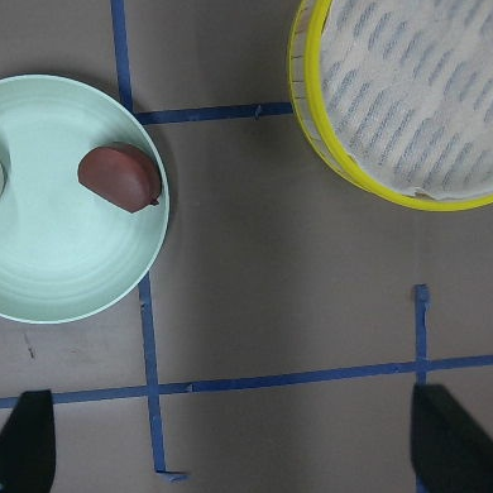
> Before approaching the buns, how far must I move horizontally and vertically to be lined up? (in cm) Round it.
left: 6 centimeters / up: 4 centimeters
> if the hand moves 12 centimeters straight ahead, does it still fall short of the buns
yep
